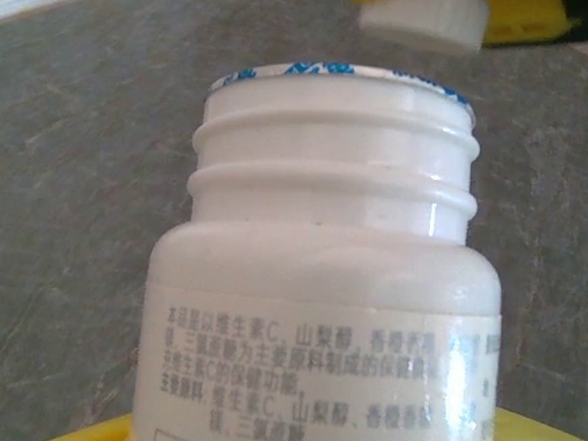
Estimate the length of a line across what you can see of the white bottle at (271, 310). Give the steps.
Physical size ≈ 4.4 cm
Endpoints: (144, 301), (500, 327)
Size in the image = √((500 − 144)² + (327 − 301)²) = 357 px
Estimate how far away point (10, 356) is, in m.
0.253
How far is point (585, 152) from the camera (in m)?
0.418
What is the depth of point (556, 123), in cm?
44.0
